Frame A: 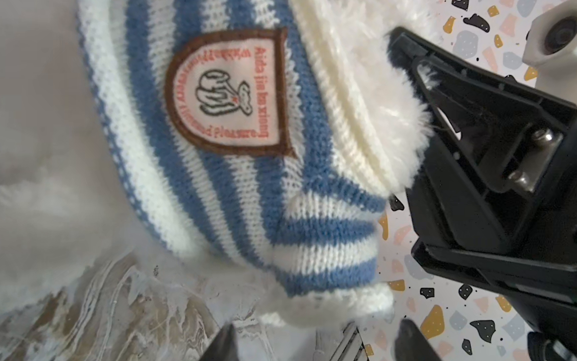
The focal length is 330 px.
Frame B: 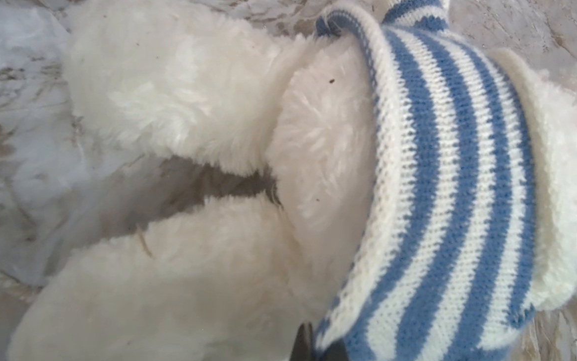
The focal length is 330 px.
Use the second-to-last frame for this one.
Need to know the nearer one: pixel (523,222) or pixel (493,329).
pixel (523,222)
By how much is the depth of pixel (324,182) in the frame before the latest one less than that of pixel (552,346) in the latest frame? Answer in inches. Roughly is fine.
6
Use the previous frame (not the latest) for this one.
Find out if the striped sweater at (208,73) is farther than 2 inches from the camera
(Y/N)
Y
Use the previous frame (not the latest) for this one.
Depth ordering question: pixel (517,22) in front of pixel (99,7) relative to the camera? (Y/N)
N
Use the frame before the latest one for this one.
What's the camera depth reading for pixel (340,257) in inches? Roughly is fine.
4
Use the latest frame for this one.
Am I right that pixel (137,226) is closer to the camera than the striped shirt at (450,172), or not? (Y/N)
N
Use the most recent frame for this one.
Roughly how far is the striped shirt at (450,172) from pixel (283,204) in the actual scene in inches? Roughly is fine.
2
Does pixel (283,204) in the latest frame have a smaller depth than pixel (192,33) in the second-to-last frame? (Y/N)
N
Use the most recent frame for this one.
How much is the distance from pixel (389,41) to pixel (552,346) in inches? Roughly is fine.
10
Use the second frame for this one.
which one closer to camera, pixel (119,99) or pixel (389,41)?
pixel (389,41)
